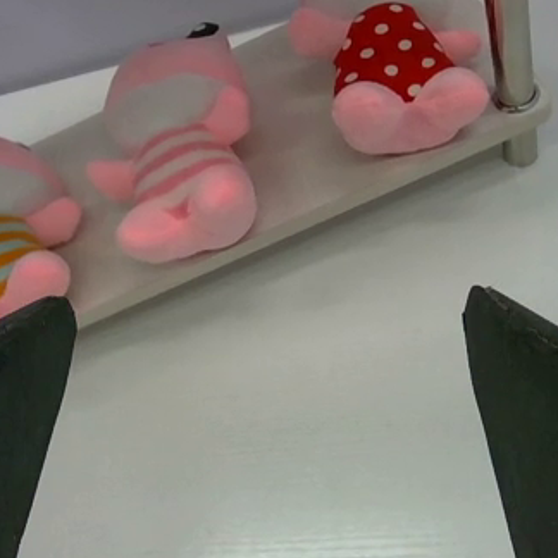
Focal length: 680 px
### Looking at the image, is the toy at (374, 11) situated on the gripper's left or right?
Right

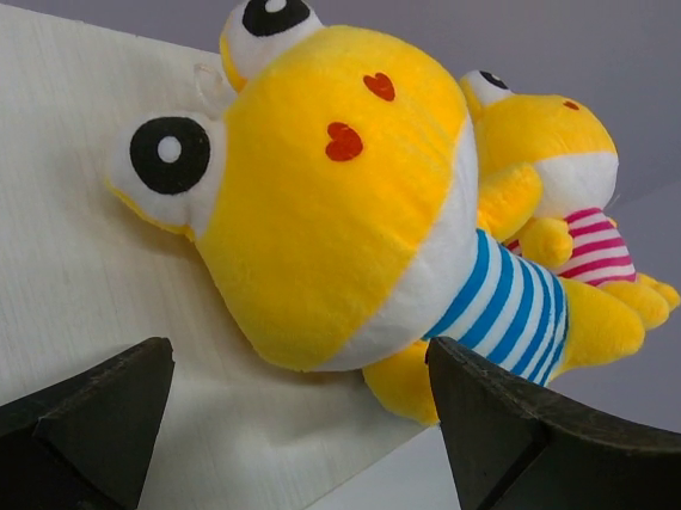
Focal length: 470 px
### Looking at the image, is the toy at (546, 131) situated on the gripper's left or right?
Right

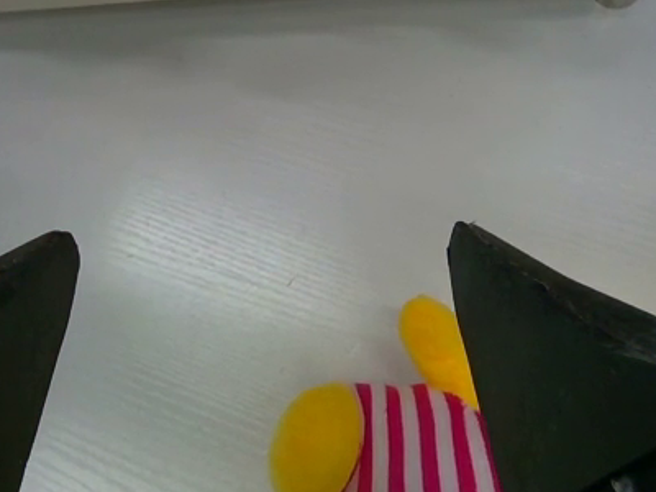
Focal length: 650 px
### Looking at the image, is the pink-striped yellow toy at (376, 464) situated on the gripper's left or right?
Right

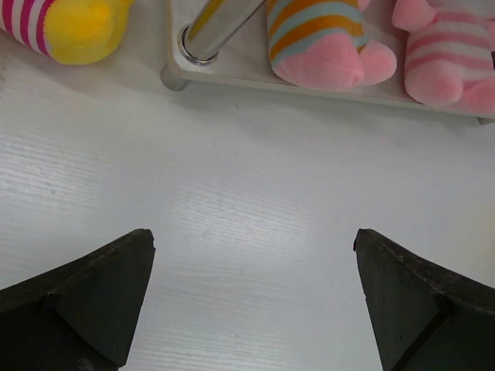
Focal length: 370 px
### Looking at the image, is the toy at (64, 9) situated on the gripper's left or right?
Left

